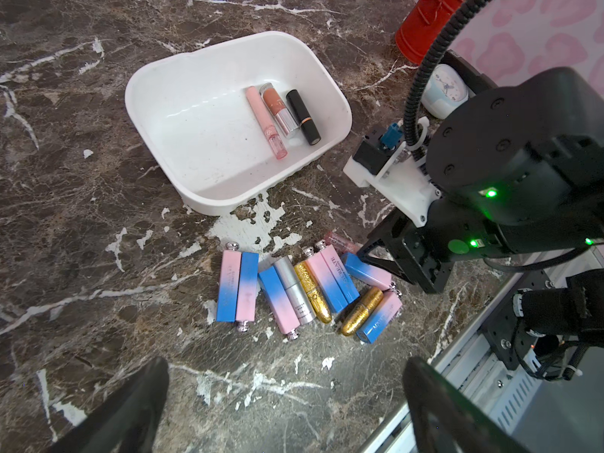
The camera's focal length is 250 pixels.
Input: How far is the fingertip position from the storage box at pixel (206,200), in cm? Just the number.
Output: 17.8
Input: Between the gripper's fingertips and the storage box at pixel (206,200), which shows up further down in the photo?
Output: the gripper's fingertips
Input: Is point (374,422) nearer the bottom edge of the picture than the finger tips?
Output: yes
